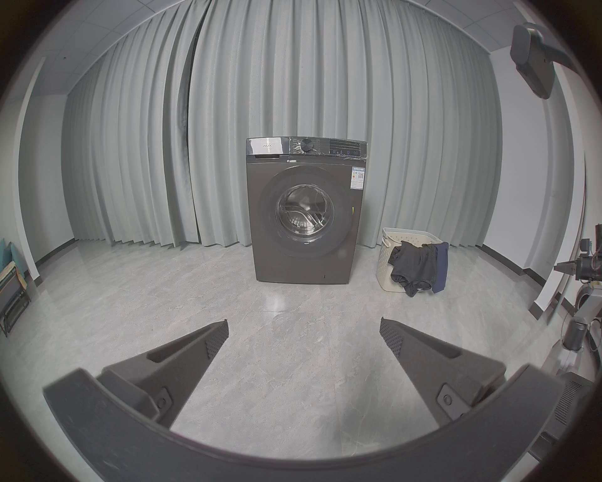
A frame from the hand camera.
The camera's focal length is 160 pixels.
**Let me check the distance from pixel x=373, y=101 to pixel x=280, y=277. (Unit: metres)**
1.570

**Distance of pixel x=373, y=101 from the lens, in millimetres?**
1032

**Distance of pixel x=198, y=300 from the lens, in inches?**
32.5

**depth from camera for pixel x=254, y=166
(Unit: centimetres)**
73.5

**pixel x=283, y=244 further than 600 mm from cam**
Yes.

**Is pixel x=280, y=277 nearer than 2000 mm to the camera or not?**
Yes.

